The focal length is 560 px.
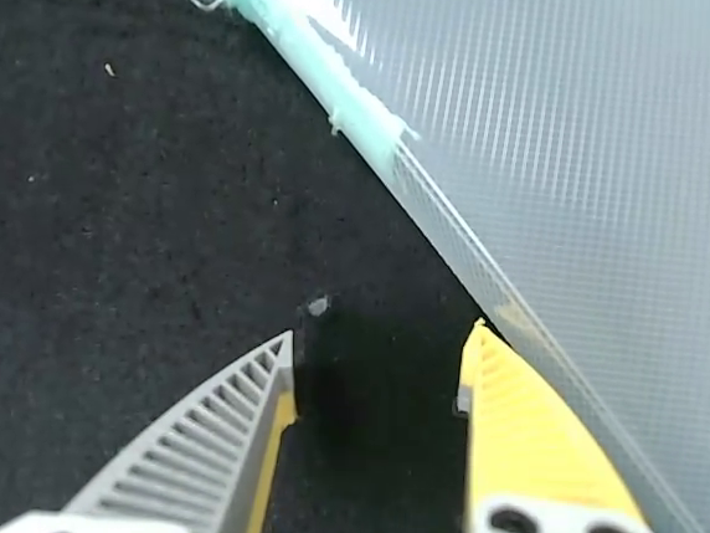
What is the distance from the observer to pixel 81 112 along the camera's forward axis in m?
0.148

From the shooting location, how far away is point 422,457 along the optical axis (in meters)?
0.142

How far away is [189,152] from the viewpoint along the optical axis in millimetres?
147

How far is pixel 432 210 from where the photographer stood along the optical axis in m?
0.142

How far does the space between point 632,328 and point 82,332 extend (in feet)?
0.459

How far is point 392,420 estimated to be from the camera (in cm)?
14.3

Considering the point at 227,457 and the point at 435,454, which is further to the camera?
the point at 435,454

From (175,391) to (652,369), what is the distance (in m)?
0.119

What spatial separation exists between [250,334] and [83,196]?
5.7 centimetres

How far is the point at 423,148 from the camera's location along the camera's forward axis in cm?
14.7

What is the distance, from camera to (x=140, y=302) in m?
0.145

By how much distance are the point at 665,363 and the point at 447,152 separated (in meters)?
0.076

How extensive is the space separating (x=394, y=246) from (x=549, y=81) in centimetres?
5.9

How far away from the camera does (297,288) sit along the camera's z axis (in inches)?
5.70

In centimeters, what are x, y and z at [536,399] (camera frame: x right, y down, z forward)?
(3.3, 2.4, 10.4)

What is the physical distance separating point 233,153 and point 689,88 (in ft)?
0.392

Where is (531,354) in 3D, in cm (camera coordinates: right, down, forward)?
(4.3, 2.2, 14.1)

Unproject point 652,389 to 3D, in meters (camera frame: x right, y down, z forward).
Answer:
(0.073, 0.030, 0.143)

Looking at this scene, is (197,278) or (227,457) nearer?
(227,457)

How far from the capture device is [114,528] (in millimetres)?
71
